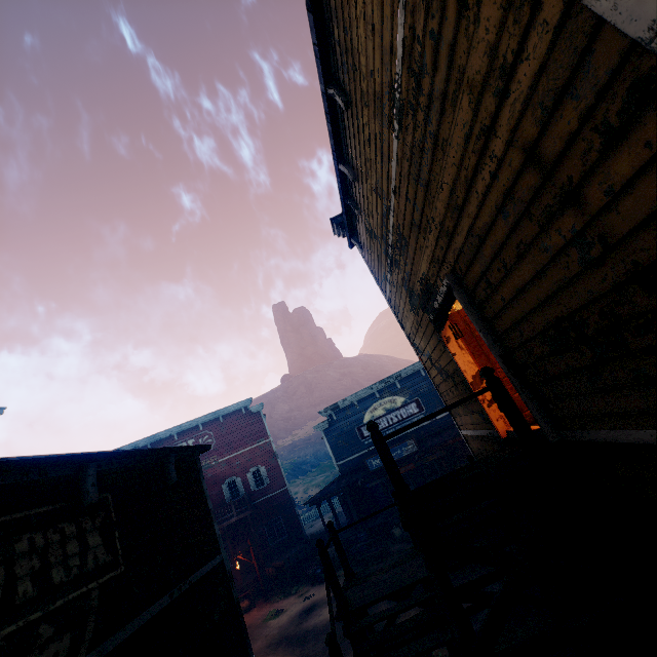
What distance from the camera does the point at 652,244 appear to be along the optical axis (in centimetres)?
182

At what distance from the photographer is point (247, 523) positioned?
25.0 metres

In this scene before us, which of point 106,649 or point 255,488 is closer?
point 106,649

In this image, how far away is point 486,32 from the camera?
2213mm

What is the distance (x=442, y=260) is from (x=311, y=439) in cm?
6668

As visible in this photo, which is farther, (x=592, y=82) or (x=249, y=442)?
(x=249, y=442)

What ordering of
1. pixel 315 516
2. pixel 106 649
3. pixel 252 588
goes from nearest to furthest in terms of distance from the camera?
pixel 106 649 < pixel 252 588 < pixel 315 516

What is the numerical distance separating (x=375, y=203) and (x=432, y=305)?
7.51ft

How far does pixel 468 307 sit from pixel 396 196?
6.97 feet

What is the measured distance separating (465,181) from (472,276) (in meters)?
1.18

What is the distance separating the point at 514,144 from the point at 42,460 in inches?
220

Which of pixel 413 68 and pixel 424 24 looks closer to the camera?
pixel 424 24

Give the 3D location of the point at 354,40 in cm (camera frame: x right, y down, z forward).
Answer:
(33, -360, 410)

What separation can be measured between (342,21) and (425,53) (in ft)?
6.58

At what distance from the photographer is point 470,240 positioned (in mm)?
3652

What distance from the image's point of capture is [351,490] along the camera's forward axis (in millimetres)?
22547

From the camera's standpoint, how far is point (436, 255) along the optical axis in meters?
4.72

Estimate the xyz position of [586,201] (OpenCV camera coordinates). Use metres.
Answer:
(1.64, -0.81, 2.09)

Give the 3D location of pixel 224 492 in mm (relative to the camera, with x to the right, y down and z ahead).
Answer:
(-8118, 12757, 25594)

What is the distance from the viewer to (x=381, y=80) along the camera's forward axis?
3.90m

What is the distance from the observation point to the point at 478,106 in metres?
2.61

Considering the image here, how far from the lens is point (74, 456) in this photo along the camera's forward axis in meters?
4.11

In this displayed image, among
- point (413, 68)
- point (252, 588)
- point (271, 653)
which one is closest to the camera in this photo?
point (413, 68)
